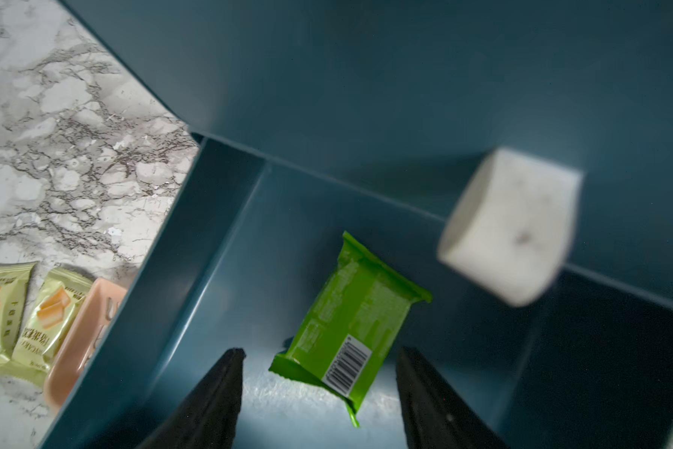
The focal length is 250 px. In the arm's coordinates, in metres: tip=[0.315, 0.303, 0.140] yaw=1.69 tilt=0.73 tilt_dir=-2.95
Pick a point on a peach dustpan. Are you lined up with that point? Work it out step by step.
Peach dustpan: pixel (80, 340)
Going straight down, the gripper lands at: (325, 327)
Error right in the image ≈ -0.208 m
Error up in the image ≈ -0.012 m
Image right, in the arm's axes = (cos(yaw), sin(yaw)) = (cos(1.69), sin(1.69)) = (-0.119, 0.993)
Image up, in the arm's axes = (-sin(yaw), cos(yaw)) = (-0.993, -0.119)
Move = error right * image right + error up * image up = -0.208 * (-0.119, 0.993) + (-0.012) * (-0.993, -0.119) = (0.037, -0.205) m
Goal = tip + move = (0.315, 0.303) + (0.037, -0.205) = (0.352, 0.098) m
Length of the move = sqrt(0.037^2 + (-0.205)^2) = 0.208 m
Lined up (within 0.02 m)? 0.208 >= 0.02, so no
